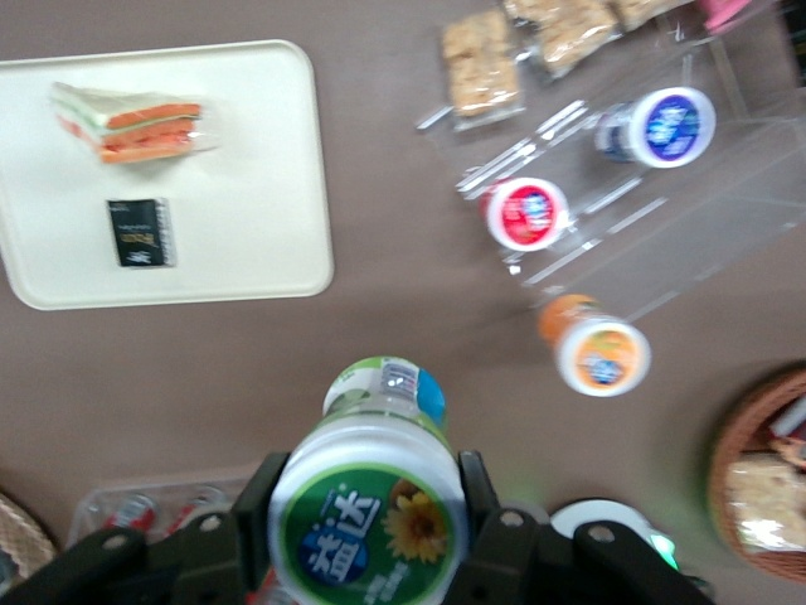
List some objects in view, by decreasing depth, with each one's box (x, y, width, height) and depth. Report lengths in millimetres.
- clear plastic container: [67, 473, 182, 74]; 637 mm
- brown wicker basket: [709, 363, 97, 221]; 554 mm
- black packet: [107, 198, 67, 69]; 545 mm
- white tray: [0, 40, 332, 270]; 537 mm
- clear plastic container: [418, 0, 388, 321]; 529 mm
- wrapped sandwich: [50, 82, 152, 82]; 438 mm
- clear plastic container: [268, 358, 200, 247]; 126 mm

